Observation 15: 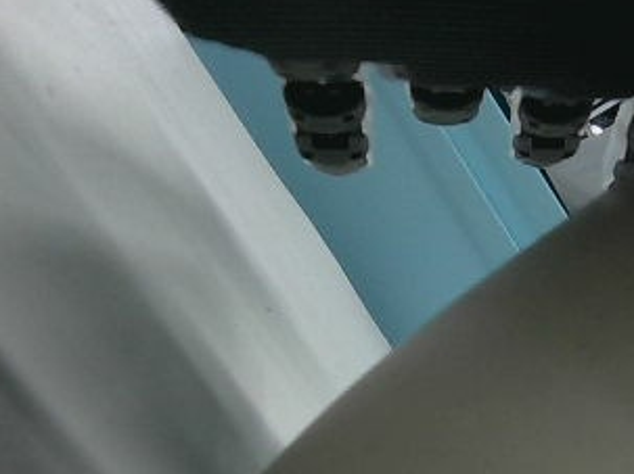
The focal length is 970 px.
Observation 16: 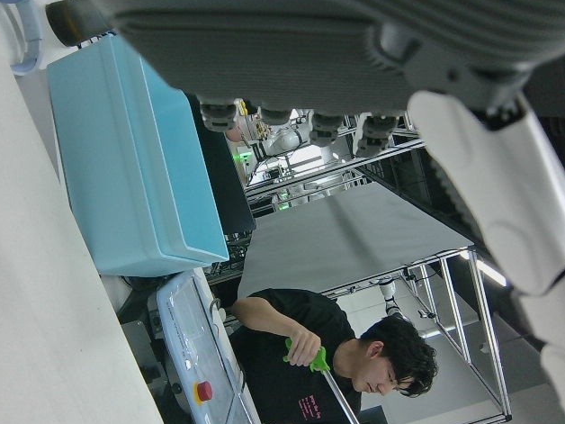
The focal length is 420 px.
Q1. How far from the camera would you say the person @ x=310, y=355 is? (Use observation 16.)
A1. roughly 1064 mm

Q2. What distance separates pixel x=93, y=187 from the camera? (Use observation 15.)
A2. roughly 204 mm

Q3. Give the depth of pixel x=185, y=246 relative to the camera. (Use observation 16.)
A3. roughly 543 mm

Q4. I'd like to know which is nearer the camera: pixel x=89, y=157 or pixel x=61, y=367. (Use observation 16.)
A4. pixel x=61, y=367

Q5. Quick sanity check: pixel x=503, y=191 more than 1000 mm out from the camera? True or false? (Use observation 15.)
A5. false

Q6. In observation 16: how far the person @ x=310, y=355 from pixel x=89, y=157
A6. roughly 751 mm

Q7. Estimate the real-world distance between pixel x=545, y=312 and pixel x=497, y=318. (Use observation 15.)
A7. roughly 7 mm

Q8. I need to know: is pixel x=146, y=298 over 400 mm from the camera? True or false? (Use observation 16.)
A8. true

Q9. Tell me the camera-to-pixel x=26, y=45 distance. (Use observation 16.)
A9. roughly 541 mm

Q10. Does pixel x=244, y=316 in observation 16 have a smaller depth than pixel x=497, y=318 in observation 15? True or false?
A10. false

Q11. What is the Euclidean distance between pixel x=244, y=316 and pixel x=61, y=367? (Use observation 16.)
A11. roughly 785 mm

